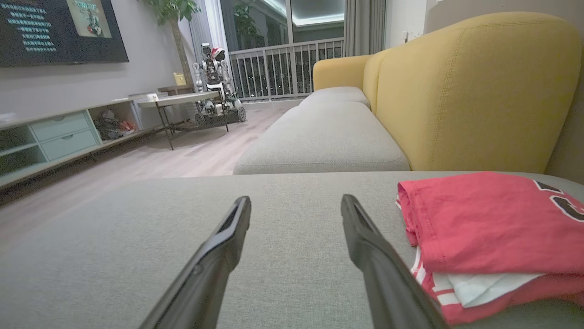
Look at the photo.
Input: I need to know which is nearer the camera, the garment seen at (483,228) or the surface at (173,141).
Output: the garment seen at (483,228)
Input: Could you estimate how far the surface at (271,14) is from the camera?
Output: ~140.5 inches
Input: In the actual world, the surface at (62,35) is how far from the surface at (52,271)?
Output: ~104.0 inches
Input: Farther one, the surface at (536,212) or the surface at (124,147)?
Output: the surface at (124,147)
